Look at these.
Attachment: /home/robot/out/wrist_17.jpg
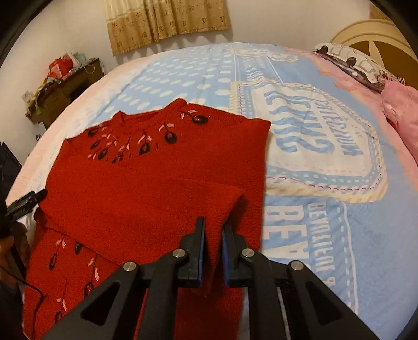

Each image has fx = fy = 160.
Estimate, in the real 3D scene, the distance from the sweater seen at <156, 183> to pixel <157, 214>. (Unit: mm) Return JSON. {"estimate_mm": 39}
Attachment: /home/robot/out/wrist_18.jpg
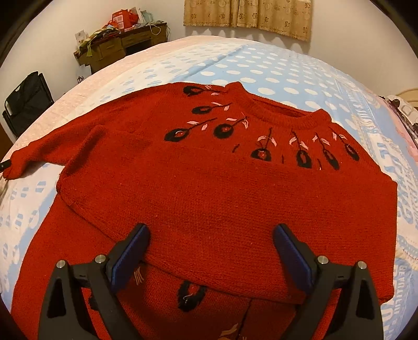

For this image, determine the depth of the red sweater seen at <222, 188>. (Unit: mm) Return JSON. {"estimate_mm": 128}
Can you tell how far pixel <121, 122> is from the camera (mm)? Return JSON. {"estimate_mm": 187}
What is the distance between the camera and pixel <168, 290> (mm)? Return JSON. {"estimate_mm": 83}
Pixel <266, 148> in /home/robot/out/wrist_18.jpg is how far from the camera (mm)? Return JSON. {"estimate_mm": 158}
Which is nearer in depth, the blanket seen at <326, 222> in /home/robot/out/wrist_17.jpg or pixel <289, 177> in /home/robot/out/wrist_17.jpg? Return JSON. {"estimate": "blanket seen at <326, 222> in /home/robot/out/wrist_17.jpg"}
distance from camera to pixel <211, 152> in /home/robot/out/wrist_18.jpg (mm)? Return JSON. {"estimate_mm": 150}
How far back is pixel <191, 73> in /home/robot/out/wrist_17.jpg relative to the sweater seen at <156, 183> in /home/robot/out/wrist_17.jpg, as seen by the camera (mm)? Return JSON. {"estimate_mm": 235}
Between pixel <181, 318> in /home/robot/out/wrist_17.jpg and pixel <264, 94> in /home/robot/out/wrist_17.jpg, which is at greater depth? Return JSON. {"estimate": "pixel <264, 94> in /home/robot/out/wrist_17.jpg"}
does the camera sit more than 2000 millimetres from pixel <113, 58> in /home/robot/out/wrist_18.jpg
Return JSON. {"estimate": false}
